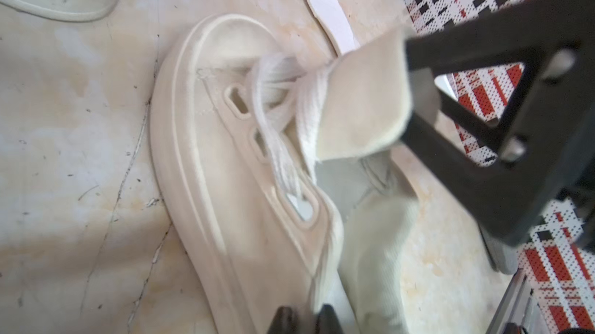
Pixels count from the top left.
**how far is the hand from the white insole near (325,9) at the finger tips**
14 in.

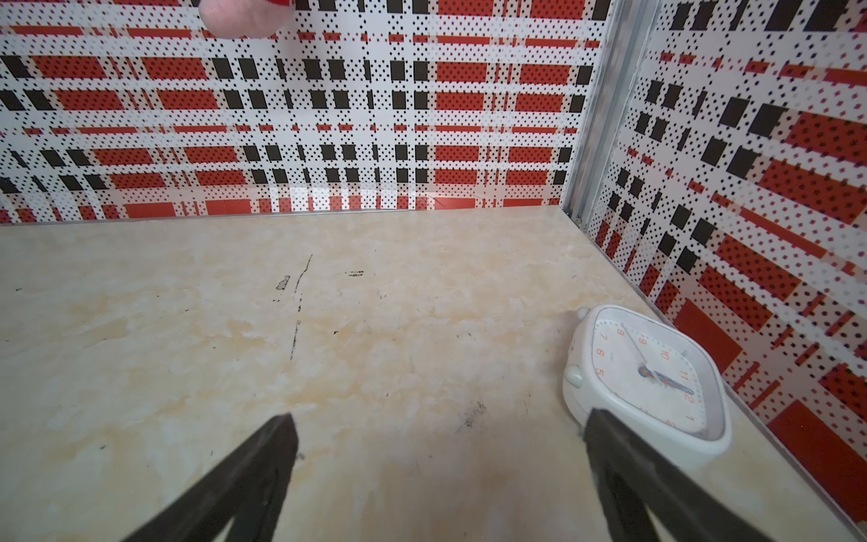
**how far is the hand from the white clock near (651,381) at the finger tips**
7 in.

